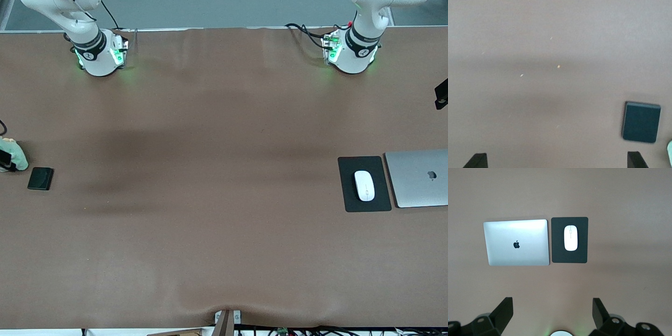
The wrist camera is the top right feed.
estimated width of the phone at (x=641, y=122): 7.5 centimetres
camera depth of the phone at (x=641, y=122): 50.0 centimetres
